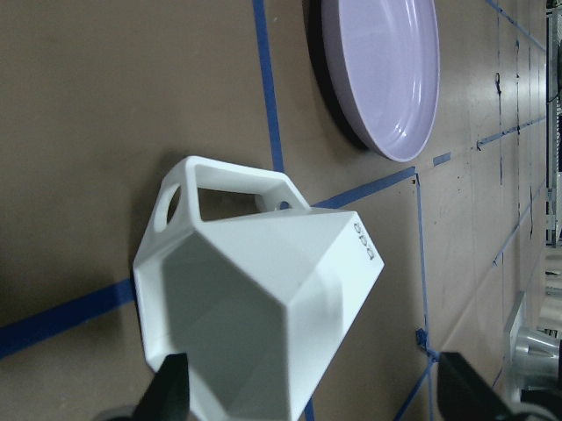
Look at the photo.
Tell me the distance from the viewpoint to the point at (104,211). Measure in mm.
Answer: 159 mm
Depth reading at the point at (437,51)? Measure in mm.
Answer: 401 mm
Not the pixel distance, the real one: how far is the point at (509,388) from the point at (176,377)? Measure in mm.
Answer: 1046 mm
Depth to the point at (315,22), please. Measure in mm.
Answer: 275 mm
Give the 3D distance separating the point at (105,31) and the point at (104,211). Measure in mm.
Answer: 71 mm
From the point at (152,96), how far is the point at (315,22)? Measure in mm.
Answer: 148 mm
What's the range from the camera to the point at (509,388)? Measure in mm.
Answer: 939 mm
